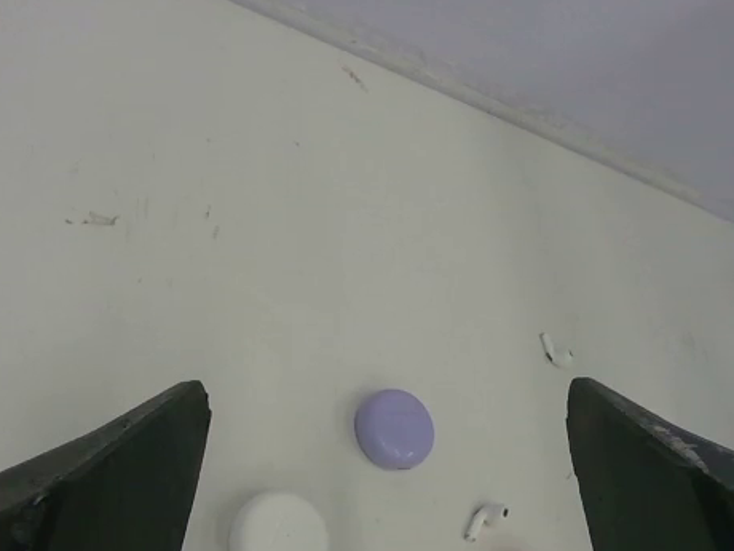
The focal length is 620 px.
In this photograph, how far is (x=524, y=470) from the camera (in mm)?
415

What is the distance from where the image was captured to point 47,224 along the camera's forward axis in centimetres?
34.8

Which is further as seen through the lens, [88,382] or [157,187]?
[157,187]

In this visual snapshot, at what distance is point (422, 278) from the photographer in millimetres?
471

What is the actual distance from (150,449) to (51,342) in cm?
23.0

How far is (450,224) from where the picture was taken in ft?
1.72

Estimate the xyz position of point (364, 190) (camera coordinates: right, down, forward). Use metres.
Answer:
(-0.001, -0.066, 0.495)

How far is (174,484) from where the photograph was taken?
0.414 feet

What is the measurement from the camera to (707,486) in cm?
8.1

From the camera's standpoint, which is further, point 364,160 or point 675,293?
point 675,293

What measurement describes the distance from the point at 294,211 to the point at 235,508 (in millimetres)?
211

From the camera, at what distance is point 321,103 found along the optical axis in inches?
20.89

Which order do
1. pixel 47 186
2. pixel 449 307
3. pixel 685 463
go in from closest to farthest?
pixel 685 463 < pixel 47 186 < pixel 449 307

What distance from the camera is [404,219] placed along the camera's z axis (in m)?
0.50

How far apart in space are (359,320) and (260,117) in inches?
7.05

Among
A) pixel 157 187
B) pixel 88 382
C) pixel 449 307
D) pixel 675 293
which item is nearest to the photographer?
pixel 88 382

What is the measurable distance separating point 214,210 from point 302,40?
0.754ft

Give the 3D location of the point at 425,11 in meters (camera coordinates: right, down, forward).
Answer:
(0.053, -0.237, 0.572)

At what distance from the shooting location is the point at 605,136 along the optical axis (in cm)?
71.0

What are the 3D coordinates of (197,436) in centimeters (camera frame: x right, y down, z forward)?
(-3.9, 3.7, 14.2)

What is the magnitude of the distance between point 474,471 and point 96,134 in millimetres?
320

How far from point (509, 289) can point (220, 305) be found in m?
0.25

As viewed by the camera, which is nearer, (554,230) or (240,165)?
(240,165)
